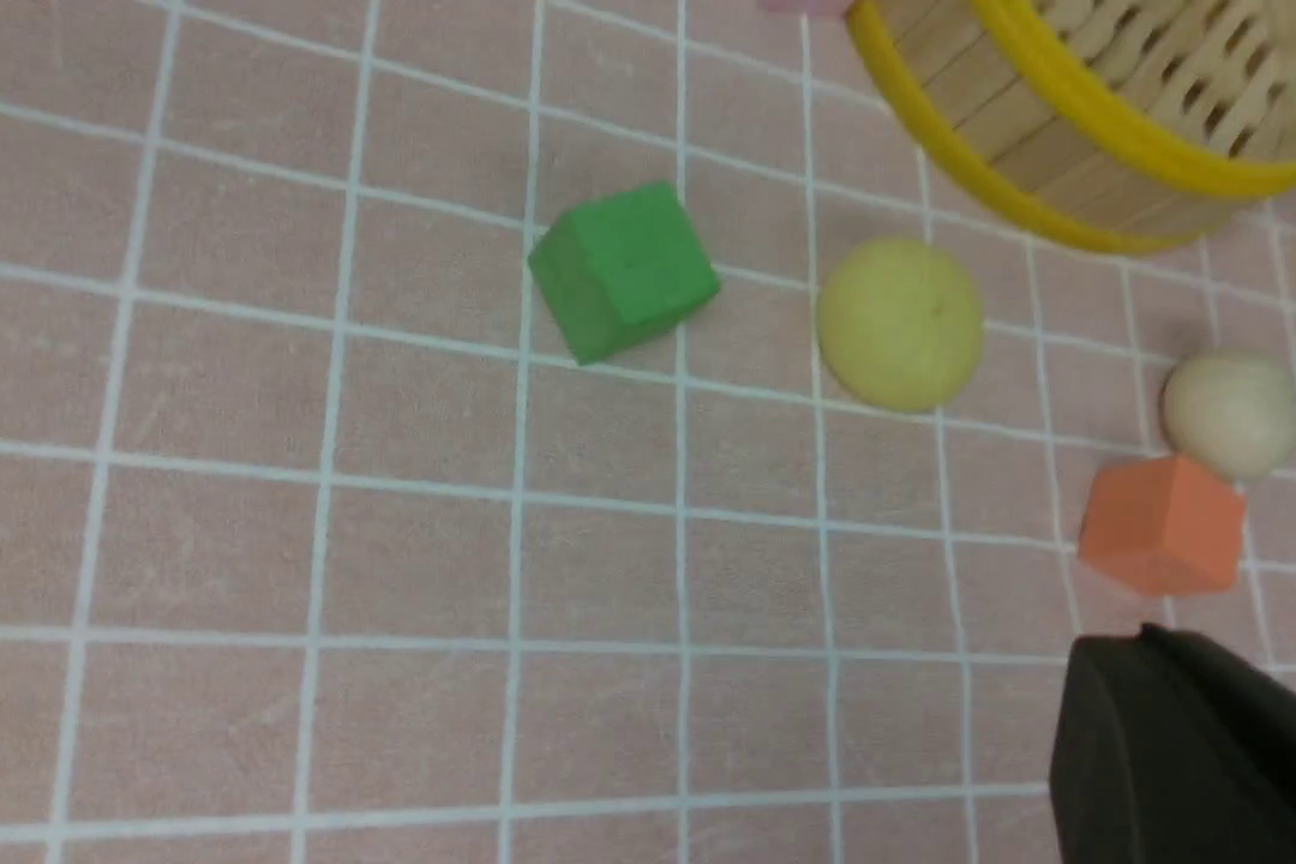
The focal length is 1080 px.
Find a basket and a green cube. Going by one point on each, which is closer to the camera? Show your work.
Basket: pixel (1123, 115), depth ~ 35.0 cm
Green cube: pixel (628, 277), depth ~ 27.9 cm
Comparison: 27.9 < 35.0
Closer to the camera: green cube
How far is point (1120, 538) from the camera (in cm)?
35.8
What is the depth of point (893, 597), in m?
0.333
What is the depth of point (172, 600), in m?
0.239
